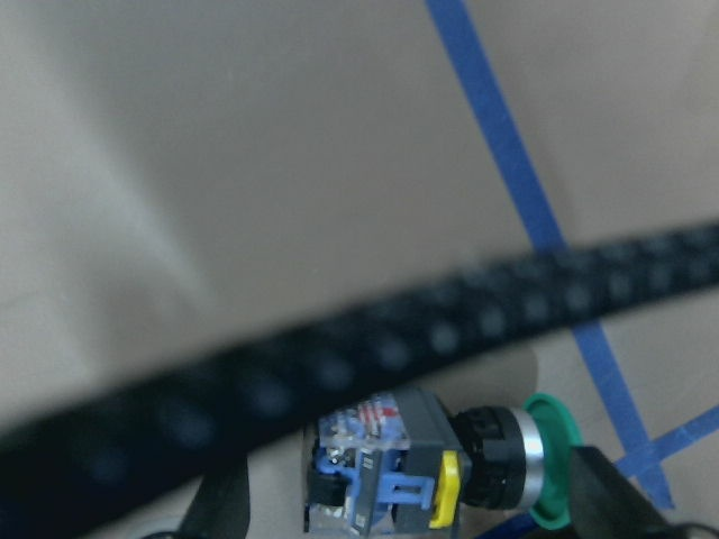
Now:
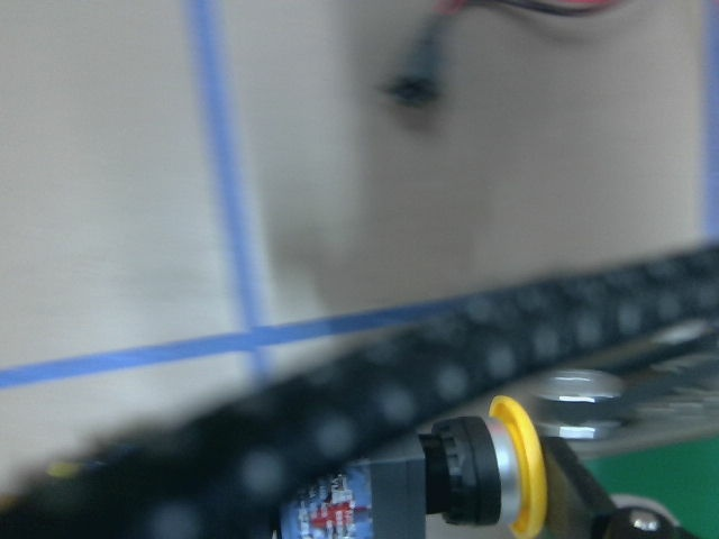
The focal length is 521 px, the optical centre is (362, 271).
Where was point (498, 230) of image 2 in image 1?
out of view
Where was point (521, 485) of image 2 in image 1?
moved
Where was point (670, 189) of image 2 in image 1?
out of view
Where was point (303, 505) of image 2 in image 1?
moved
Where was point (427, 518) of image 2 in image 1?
on the gripper
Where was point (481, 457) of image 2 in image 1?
on the gripper
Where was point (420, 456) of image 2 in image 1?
on the gripper
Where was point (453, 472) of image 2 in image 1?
on the gripper
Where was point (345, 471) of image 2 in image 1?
moved
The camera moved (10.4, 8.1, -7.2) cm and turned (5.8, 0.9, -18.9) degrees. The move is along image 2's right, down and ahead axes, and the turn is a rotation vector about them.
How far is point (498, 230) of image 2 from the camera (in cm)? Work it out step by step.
Same point in image 1: out of view, so can't triangulate
Depth ~ 25.3 cm
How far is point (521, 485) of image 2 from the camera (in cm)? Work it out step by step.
Same point in image 1: it moved, so can't triangulate
Depth ~ 10.5 cm
